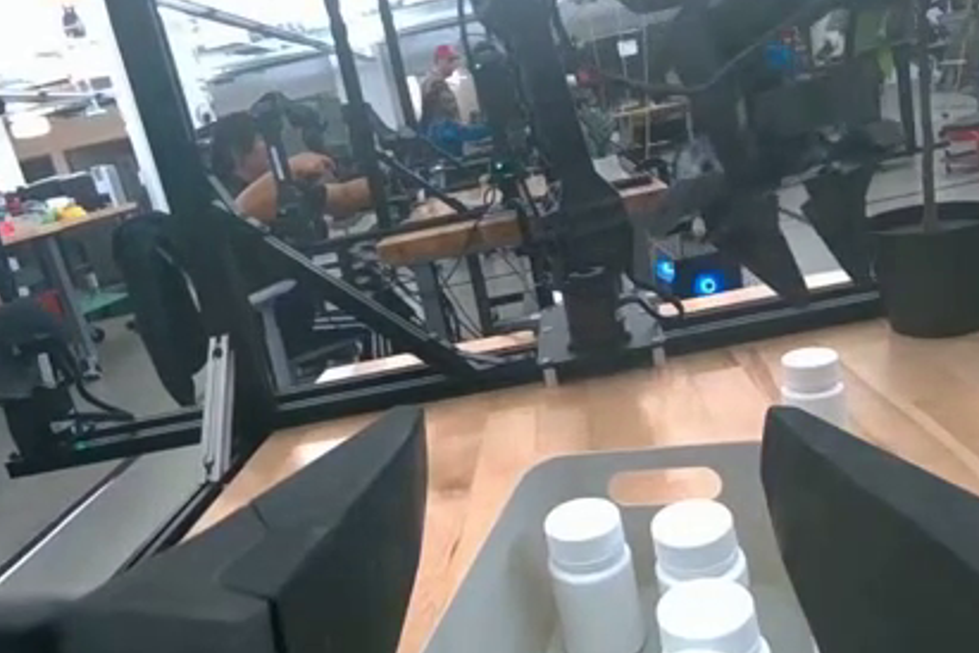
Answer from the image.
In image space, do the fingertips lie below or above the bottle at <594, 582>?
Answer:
above
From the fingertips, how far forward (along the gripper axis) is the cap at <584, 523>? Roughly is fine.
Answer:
0.21 m
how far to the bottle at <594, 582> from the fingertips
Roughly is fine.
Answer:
0.27 m
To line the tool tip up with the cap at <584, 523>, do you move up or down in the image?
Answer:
down
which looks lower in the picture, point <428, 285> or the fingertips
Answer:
the fingertips
